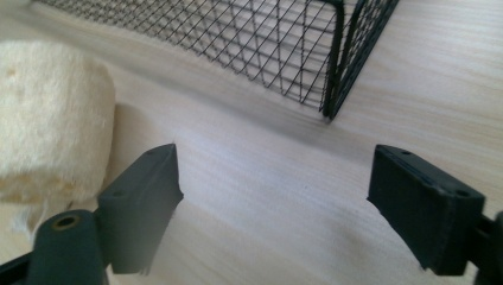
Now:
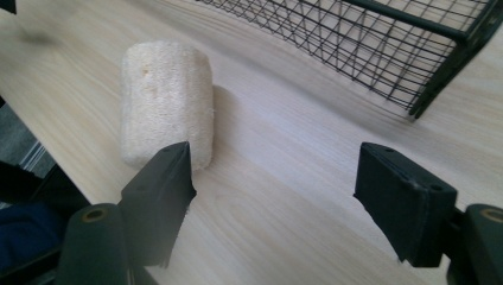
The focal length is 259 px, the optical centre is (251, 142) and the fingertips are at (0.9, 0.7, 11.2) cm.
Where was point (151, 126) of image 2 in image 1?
[4, 133]
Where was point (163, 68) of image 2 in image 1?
[37, 68]
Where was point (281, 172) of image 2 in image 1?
[192, 192]
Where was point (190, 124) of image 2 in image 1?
[66, 131]
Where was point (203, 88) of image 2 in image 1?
[94, 96]
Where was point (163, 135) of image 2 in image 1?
[21, 143]
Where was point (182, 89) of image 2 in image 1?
[60, 93]
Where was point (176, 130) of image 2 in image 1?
[42, 136]
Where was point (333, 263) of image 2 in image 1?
out of view
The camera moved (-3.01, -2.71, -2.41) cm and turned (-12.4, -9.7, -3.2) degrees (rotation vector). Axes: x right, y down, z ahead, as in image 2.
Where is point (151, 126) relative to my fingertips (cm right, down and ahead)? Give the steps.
In image 1: (4, 133)
Lens distortion: small
With the camera's turn undone = (4, 133) rotated by (12.4, 9.7, 3.2) degrees = (72, 69)
Parallax in x = 72 − 151 = -79 px
Pixels from centre = 72 − 251 = -179 px
Depth = (focal length × move right − pixels from centre × move ahead) / parallax = (259 × (-3.01) − (-179) × (-2.41)) / (-79) = (-779.59 − 431.39) / (-79) = -1210.98 / (-79) = 15.3 cm
Right of the camera = (x − centre x) × depth / focal length = (151 − 251) × 15.3 / 259 = -5.9 cm
Down from the camera = (y − centre y) × depth / focal length = (126 − 142) × 15.3 / 259 = -0.9 cm
From the fingertips = (right, down, depth) − fingertips = (-5.9, -0.9, 15.3) − (0.9, 0.7, 11.2) = (-6.8, -1.6, 4.1) cm
Between the fingers? no
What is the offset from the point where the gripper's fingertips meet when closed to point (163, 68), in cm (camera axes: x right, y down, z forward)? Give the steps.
In image 1: (37, 68)
Lens distortion: small
With the camera's turn undone = (37, 68) rotated by (12.4, 9.7, 3.2) degrees = (93, 5)
Parallax in x = 93 − 163 = -70 px
Pixels from centre = 93 − 251 = -158 px
Depth = (focal length × move right − pixels from centre × move ahead) / parallax = (259 × (-3.01) − (-158) × (-2.41)) / (-70) = (-779.59 − 380.78) / (-70) = -1160.37 / (-70) = 16.6 cm
Right of the camera = (x − centre x) × depth / focal length = (163 − 251) × 16.6 / 259 = -5.6 cm
Down from the camera = (y − centre y) × depth / focal length = (68 − 142) × 16.6 / 259 = -4.7 cm
From the fingertips = (right, down, depth) − fingertips = (-5.6, -4.7, 16.6) − (0.9, 0.7, 11.2) = (-6.5, -5.4, 5.4) cm
Between the fingers? no
